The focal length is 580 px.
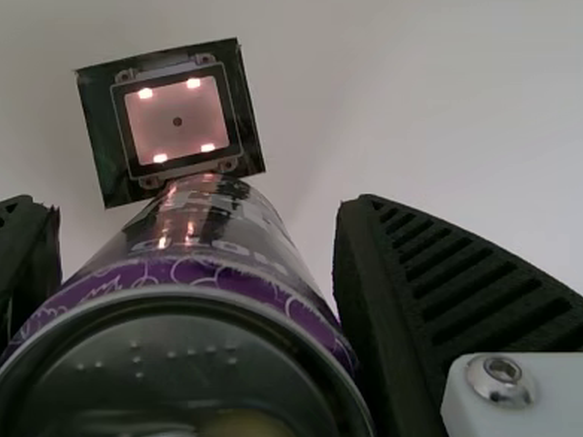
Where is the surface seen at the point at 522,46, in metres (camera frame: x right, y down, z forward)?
(0.101, -0.076, 0.260)

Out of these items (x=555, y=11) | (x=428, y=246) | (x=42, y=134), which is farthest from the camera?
(x=555, y=11)

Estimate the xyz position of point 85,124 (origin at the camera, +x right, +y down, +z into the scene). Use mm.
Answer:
(-88, -40, 238)

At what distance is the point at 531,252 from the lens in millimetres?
275

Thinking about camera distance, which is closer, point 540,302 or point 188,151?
point 540,302

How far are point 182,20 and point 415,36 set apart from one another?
101 mm

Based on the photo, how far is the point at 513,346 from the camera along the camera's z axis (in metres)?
0.084

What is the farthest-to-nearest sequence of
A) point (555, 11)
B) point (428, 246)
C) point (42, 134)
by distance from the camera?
point (555, 11), point (42, 134), point (428, 246)

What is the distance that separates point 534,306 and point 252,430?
0.044 metres

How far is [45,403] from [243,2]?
0.197m

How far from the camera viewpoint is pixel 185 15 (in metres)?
0.237

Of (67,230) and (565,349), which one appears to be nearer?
(565,349)

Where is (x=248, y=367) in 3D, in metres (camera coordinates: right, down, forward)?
(-0.006, 0.021, 0.086)

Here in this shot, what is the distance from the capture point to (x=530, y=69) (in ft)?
0.859

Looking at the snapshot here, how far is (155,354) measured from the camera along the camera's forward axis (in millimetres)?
85

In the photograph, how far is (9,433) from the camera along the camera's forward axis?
8.2 centimetres

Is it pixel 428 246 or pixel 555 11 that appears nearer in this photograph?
pixel 428 246

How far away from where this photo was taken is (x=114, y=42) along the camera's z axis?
0.769ft

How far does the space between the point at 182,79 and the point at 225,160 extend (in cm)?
3.9

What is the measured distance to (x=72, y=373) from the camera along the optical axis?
0.274 ft

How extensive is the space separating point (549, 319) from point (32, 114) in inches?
8.46

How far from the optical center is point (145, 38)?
0.774ft

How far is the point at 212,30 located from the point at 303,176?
74 millimetres
